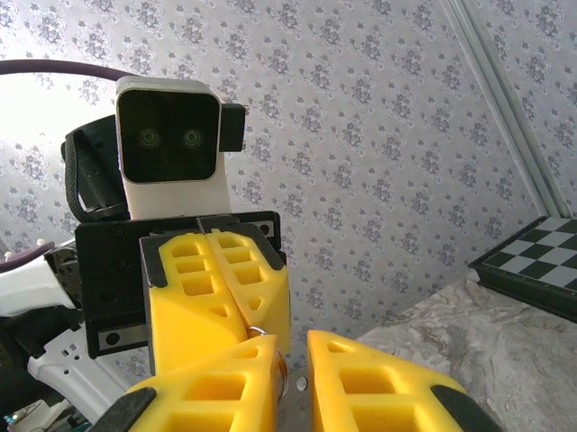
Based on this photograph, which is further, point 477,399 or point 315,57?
point 315,57

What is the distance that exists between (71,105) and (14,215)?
24.8 cm

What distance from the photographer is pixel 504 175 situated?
29.12 inches

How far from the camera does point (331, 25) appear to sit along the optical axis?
2.242 ft

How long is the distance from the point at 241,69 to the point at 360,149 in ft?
0.93

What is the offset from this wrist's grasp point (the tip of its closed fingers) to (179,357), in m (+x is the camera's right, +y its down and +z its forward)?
(-0.036, 0.009, 0.018)

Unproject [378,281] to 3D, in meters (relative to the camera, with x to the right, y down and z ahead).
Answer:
(0.189, 0.139, 0.753)

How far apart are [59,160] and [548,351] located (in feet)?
2.85

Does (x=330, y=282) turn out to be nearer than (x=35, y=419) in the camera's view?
Yes

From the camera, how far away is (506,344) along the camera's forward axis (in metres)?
0.49

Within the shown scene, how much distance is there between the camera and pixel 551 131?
0.66 meters

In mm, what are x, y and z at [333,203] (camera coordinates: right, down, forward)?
(89, -26, 727)

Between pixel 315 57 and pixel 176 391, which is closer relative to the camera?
pixel 176 391

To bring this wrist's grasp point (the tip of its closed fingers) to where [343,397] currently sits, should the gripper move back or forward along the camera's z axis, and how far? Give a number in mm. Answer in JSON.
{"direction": "back", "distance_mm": 33}

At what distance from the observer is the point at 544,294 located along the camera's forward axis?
0.49 meters

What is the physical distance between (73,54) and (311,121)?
0.47 metres

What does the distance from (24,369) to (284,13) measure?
701mm

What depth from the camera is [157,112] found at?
15.2 centimetres

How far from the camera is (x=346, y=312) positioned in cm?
75.7

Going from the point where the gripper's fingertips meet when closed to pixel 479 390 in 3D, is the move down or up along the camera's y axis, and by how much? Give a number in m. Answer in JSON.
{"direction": "down", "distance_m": 0.189}

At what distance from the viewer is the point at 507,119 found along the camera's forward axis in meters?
0.71

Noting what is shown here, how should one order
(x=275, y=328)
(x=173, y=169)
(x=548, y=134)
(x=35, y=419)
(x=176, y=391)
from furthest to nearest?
(x=35, y=419) → (x=548, y=134) → (x=173, y=169) → (x=275, y=328) → (x=176, y=391)

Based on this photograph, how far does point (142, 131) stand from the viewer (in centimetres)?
15.4

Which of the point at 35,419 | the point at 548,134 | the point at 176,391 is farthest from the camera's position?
the point at 35,419

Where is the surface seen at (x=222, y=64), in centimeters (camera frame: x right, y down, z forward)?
(-13.1, -29.6, 68.0)

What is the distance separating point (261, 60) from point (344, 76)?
16.6cm

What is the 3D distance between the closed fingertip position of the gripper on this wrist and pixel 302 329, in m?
0.69
